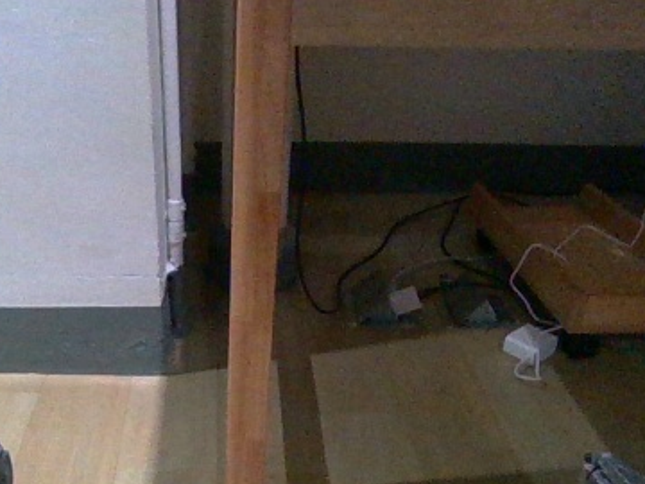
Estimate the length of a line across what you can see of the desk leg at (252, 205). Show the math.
True size ≈ 3.9 cm
Opposite edges: (232, 205), (279, 206)
Size in pixels = √((279 − 232)² + (206 − 205)²) = 47 px
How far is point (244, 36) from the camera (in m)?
0.529
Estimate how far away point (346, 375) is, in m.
1.018
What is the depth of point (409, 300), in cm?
118.1
